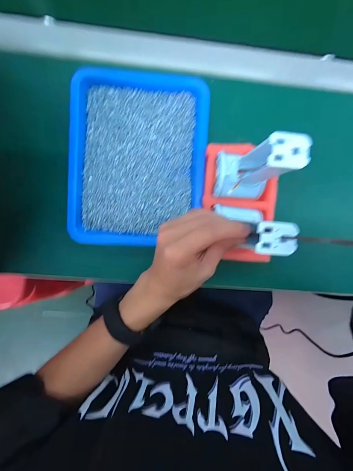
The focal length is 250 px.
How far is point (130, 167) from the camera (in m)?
0.321
